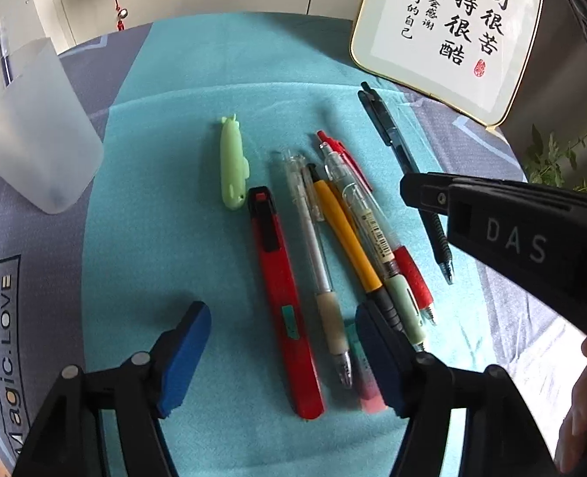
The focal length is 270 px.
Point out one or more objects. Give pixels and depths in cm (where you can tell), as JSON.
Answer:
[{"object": "red utility knife", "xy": [285, 302], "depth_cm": 12.2}, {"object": "frosted cup", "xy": [32, 138]}, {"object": "green shark-shaped cutter", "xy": [231, 169], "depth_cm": 13.8}, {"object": "red pen", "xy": [409, 268], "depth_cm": 13.6}, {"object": "framed calligraphy board", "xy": [449, 30]}, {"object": "clear pen", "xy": [315, 254]}]

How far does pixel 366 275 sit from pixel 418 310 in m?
0.036

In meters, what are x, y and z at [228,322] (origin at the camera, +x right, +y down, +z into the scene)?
(-0.031, 0.041, 0.121)

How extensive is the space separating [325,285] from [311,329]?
23 millimetres

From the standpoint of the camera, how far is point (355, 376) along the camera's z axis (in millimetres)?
118

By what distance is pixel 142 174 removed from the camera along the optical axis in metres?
0.142

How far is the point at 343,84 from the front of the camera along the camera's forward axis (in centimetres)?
19.6

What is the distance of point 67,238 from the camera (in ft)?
0.391

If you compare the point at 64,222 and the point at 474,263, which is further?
the point at 474,263

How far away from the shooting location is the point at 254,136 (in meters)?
0.163

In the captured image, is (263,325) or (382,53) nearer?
(263,325)

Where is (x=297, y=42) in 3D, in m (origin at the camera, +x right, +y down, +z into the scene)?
(0.005, -0.201, 0.217)

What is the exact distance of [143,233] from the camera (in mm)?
130

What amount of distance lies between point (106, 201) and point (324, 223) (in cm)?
13.4

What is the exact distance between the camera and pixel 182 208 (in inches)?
5.45

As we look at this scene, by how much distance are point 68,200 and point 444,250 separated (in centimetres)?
22.5

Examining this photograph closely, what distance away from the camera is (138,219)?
5.19 inches

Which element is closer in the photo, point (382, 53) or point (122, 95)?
point (122, 95)
